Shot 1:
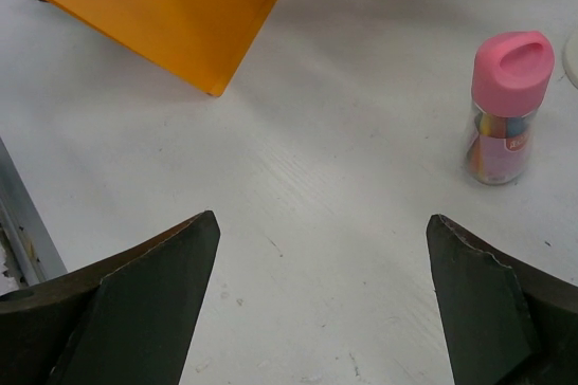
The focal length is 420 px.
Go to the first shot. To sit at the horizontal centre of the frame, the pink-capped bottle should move left.
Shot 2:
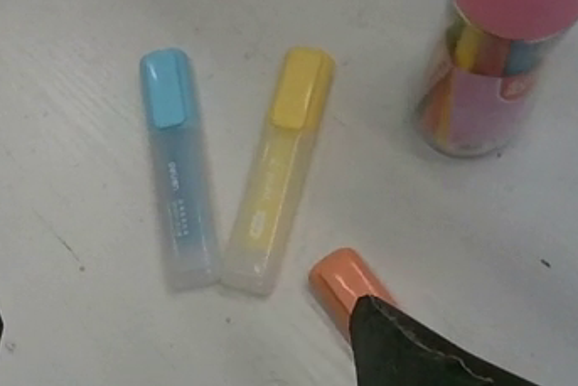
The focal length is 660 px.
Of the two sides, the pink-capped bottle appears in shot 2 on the right.
